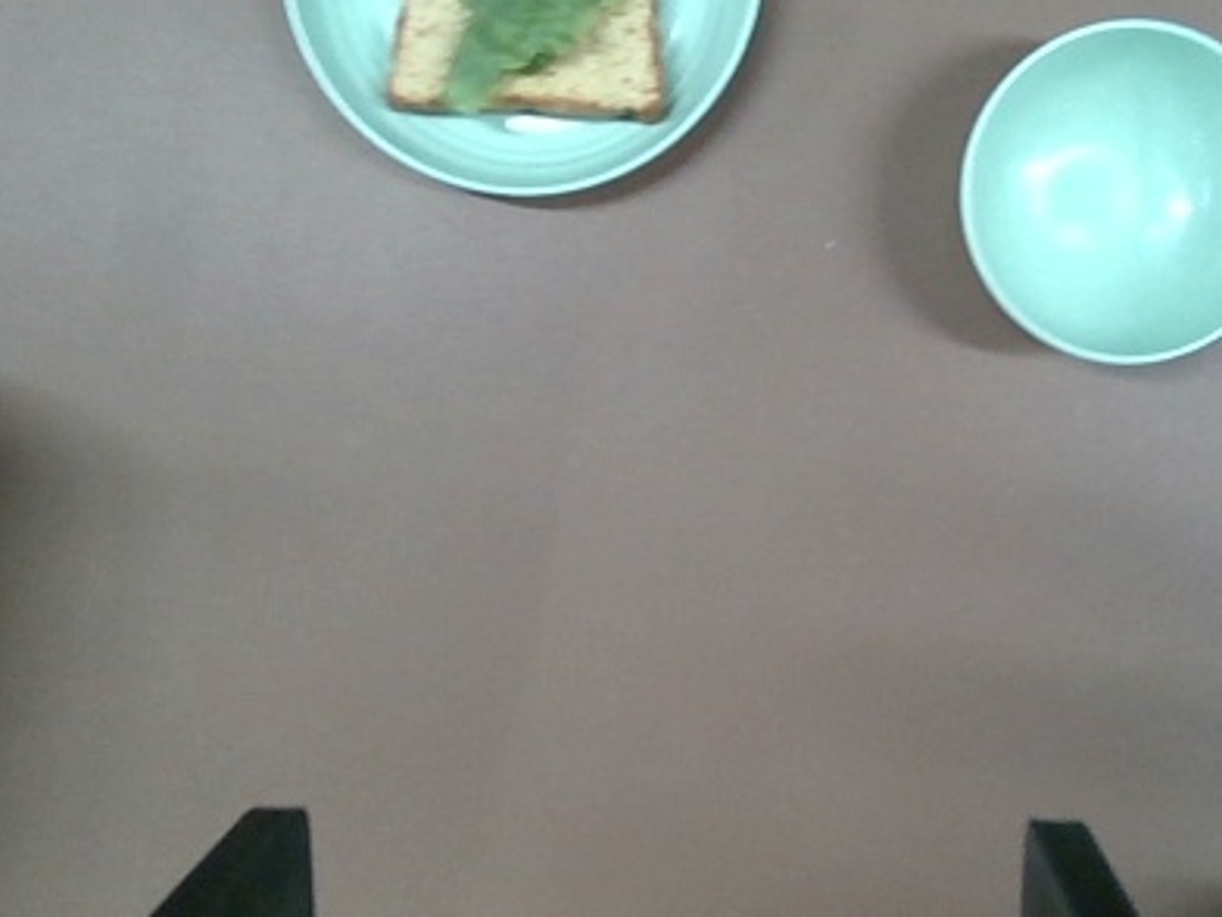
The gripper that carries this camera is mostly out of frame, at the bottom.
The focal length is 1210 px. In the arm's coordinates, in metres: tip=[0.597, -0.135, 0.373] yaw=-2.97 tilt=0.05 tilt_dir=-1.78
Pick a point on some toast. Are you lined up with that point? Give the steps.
Toast: pixel (615, 73)
Spot straight below the gripper: (709, 532)
Offset right in the picture ≈ -0.036 m
Offset up in the picture ≈ 0.196 m
Picture right, in the arm's axes = (cos(yaw), sin(yaw)) = (cos(-2.97), sin(-2.97)) = (-0.985, -0.171)
Picture up, in the arm's axes = (-sin(yaw), cos(yaw)) = (0.171, -0.985)
Move = offset right × picture right + offset up × picture up = -0.036 × (-0.985, -0.171) + 0.196 × (0.171, -0.985) = (0.069, -0.187) m
New position = tip + move = (0.597, -0.135) + (0.069, -0.187) = (0.666, -0.322) m
Length of the move = √(0.069² + (-0.187)²) = 0.199 m
Lined up (within 0.02 m)? 0.199 ≥ 0.02, so no
